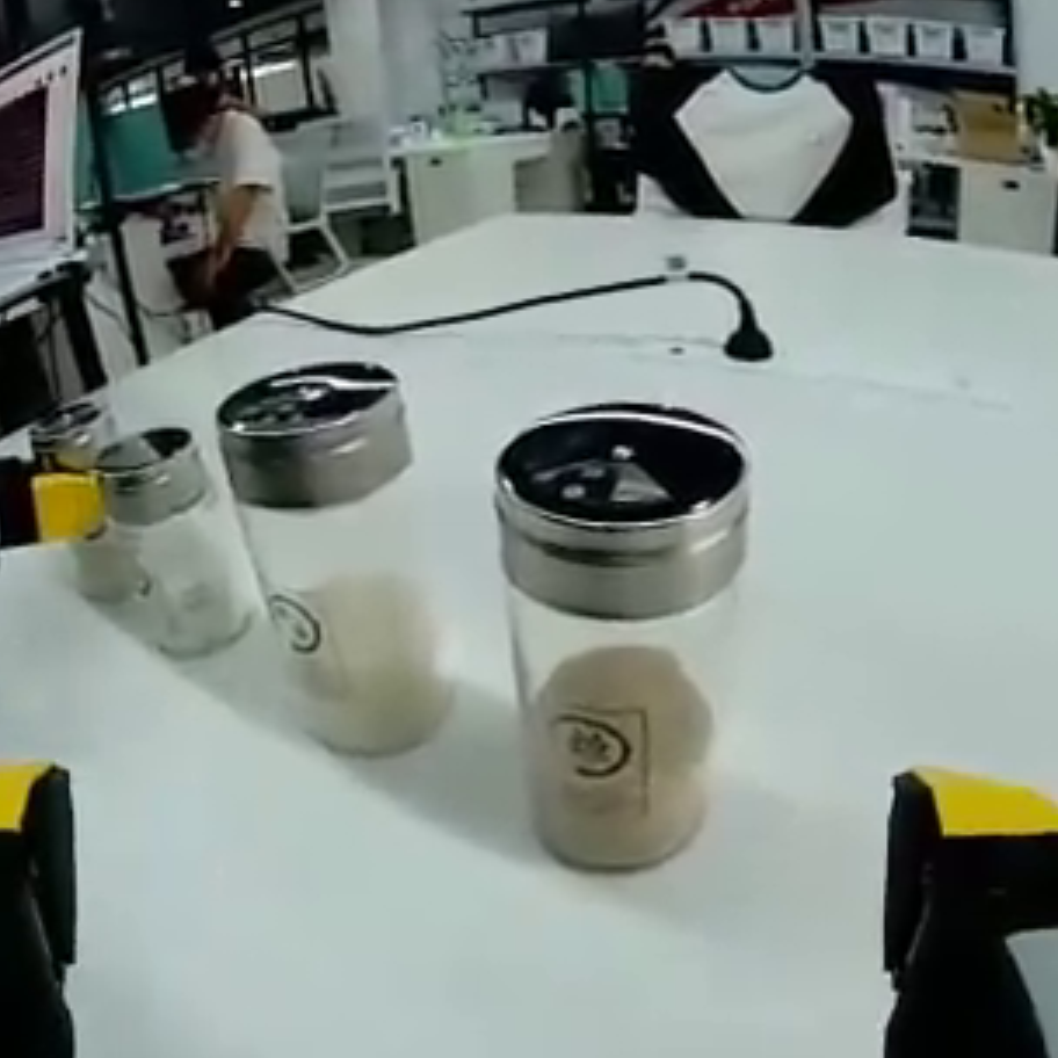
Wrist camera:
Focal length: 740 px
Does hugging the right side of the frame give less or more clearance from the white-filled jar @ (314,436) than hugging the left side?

More

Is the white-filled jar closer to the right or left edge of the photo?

Left

